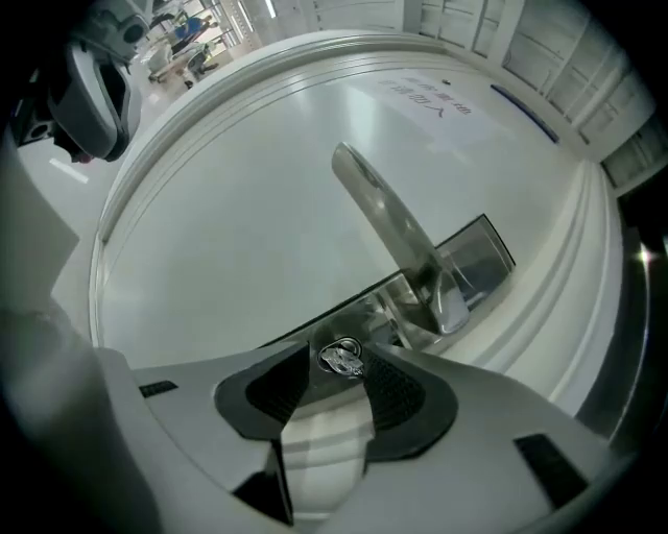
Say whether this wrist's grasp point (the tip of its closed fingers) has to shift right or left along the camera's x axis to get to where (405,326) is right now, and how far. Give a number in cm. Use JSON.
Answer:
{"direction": "right", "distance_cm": 6.2}

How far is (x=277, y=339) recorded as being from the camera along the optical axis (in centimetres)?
13.5

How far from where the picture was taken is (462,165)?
0.486 ft

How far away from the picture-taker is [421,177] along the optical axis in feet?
0.50

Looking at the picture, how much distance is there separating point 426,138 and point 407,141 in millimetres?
32

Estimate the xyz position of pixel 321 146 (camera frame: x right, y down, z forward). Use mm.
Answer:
(-17, -157, 180)

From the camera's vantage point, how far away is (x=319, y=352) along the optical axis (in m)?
0.12

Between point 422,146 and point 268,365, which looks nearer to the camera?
point 268,365

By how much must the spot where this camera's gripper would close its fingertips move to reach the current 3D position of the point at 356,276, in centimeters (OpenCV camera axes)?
(2.6, -4.2, 3.2)

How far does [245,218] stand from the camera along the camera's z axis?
0.557 feet

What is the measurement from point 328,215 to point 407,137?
0.16 m

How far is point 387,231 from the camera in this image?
81 mm

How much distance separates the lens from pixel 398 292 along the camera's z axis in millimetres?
121

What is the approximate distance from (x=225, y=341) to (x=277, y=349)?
0.10 meters

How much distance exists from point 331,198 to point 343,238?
0.05 metres

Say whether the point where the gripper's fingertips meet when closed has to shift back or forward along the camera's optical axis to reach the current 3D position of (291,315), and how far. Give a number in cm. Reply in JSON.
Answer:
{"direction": "forward", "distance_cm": 3.2}

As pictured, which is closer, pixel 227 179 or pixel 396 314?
pixel 396 314

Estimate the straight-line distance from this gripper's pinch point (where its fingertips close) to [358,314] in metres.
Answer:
0.03

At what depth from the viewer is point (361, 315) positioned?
0.12 meters

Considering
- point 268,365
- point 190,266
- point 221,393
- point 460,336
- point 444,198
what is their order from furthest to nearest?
point 190,266
point 444,198
point 460,336
point 268,365
point 221,393

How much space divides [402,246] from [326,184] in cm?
12.7

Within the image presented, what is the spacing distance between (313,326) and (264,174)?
196mm

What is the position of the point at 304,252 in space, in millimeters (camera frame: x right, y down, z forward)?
(-30, -11, 150)

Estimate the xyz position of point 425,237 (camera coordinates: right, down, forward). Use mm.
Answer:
(45, -14, 71)

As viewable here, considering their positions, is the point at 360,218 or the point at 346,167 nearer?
the point at 346,167

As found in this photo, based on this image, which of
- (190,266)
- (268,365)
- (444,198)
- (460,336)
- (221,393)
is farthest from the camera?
(190,266)

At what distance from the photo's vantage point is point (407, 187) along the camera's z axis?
151 mm
